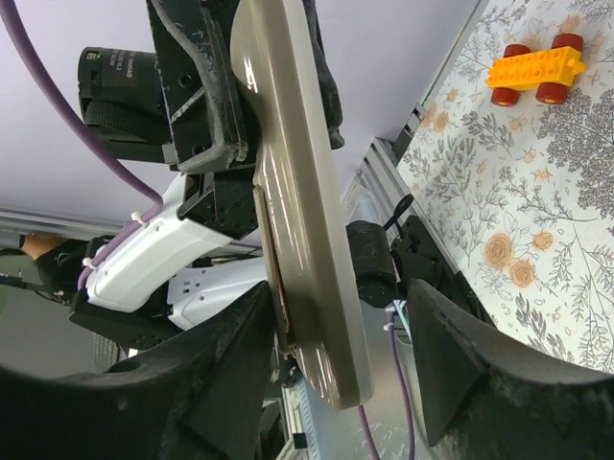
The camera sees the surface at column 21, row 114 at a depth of 0.62 metres.
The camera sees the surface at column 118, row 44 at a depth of 0.58 metres.
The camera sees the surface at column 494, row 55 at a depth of 0.49 metres.
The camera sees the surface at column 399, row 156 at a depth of 0.69 metres.
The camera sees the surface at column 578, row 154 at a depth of 0.36 metres.
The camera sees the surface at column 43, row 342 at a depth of 2.16 metres.
